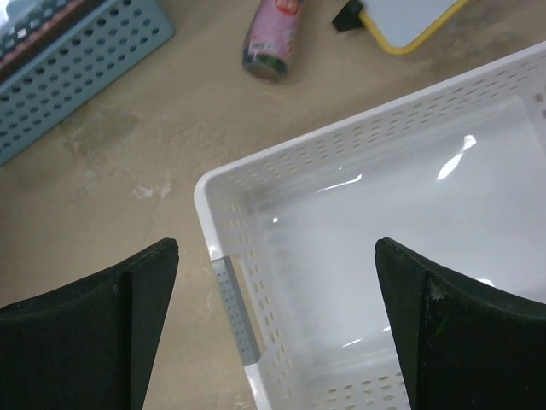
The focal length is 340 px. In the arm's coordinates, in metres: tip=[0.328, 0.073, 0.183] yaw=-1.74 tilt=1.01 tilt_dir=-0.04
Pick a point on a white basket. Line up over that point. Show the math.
White basket: pixel (437, 170)
Where the gripper would land: (315, 244)
Gap right in the picture ≈ 0.111 m
Gap up in the picture ≈ 0.065 m
Picture right, in the arm's axes = (cos(yaw), sin(yaw)) = (cos(-1.74), sin(-1.74)) = (-0.168, -0.986)
Picture up, in the arm's axes = (-sin(yaw), cos(yaw)) = (0.986, -0.168)
Move = gap right × picture right + gap up × picture up = 0.111 × (-0.168, -0.986) + 0.065 × (0.986, -0.168) = (0.045, -0.120) m
New position = tip + move = (0.328, 0.073) + (0.045, -0.120) = (0.373, -0.047) m
Length of the move = √(0.045² + (-0.120)²) = 0.128 m
Lined up already (within 0.02 m)? 0.128 ≥ 0.02, so no
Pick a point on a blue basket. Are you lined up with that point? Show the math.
Blue basket: pixel (124, 30)
Where the gripper would land: (315, 244)
Gap right in the picture ≈ -0.171 m
Gap up in the picture ≈ 0.201 m
Picture right, in the arm's axes = (cos(yaw), sin(yaw)) = (cos(-1.74), sin(-1.74)) = (-0.168, -0.986)
Picture up, in the arm's axes = (-sin(yaw), cos(yaw)) = (0.986, -0.168)
Move = gap right × picture right + gap up × picture up = -0.171 × (-0.168, -0.986) + 0.201 × (0.986, -0.168) = (0.227, 0.135) m
New position = tip + move = (0.328, 0.073) + (0.227, 0.135) = (0.555, 0.208) m
Length of the move = √(0.227² + 0.135²) = 0.264 m
Lined up (within 0.02 m)? 0.264 ≥ 0.02, so no
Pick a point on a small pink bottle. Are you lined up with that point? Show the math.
Small pink bottle: pixel (271, 32)
Where the gripper would land: (315, 244)
Gap right in the picture ≈ -0.031 m
Gap up in the picture ≈ 0.184 m
Picture right, in the arm's axes = (cos(yaw), sin(yaw)) = (cos(-1.74), sin(-1.74)) = (-0.168, -0.986)
Picture up, in the arm's axes = (-sin(yaw), cos(yaw)) = (0.986, -0.168)
Move = gap right × picture right + gap up × picture up = -0.031 × (-0.168, -0.986) + 0.184 × (0.986, -0.168) = (0.187, 0.000) m
New position = tip + move = (0.328, 0.073) + (0.187, 0.000) = (0.515, 0.073) m
Length of the move = √(0.187² + 0.000²) = 0.187 m
Lined up (within 0.02 m)? 0.187 ≥ 0.02, so no
